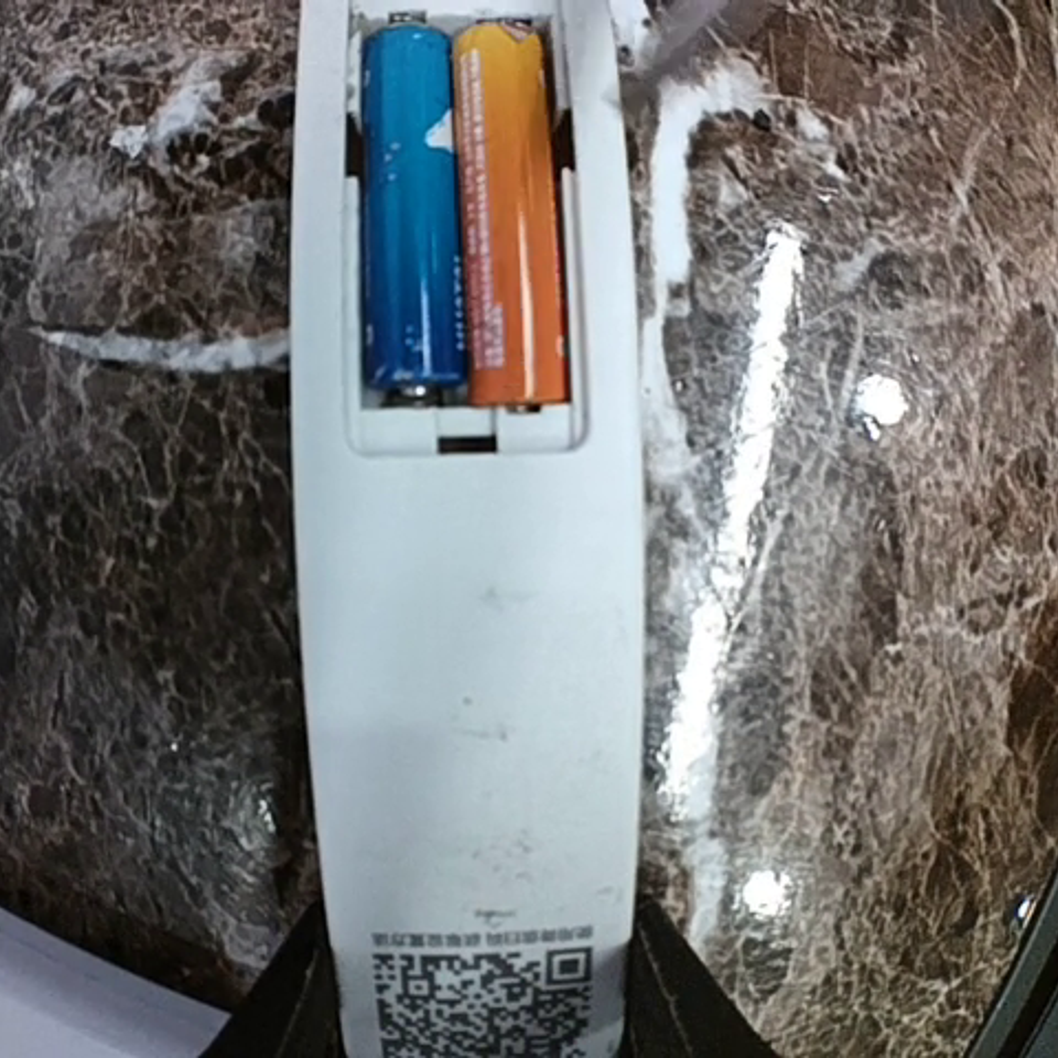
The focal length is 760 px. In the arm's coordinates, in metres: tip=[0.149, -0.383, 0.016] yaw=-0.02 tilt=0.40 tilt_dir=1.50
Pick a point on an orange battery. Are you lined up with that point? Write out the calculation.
Orange battery: at (501, 87)
Spot straight below the gripper: (483, 916)
Offset right in the image ~ 0.003 m
Offset up in the image ~ 0.100 m
Image right, in the arm's axes = (cos(yaw), sin(yaw)) = (cos(-0.02), sin(-0.02)) = (1.000, -0.020)
Image up, in the arm's axes = (-sin(yaw), cos(yaw)) = (0.020, 1.000)
Move = offset right * image right + offset up * image up = 0.003 * (1.000, -0.020) + 0.100 * (0.020, 1.000) = (0.005, 0.100) m
Goal = tip + move = (0.149, -0.383) + (0.005, 0.100) = (0.154, -0.283) m
Distance to move = sqrt(0.005**2 + 0.100**2) = 0.100 m
Lined up (within 0.02 m)? 0.100 >= 0.02, so no
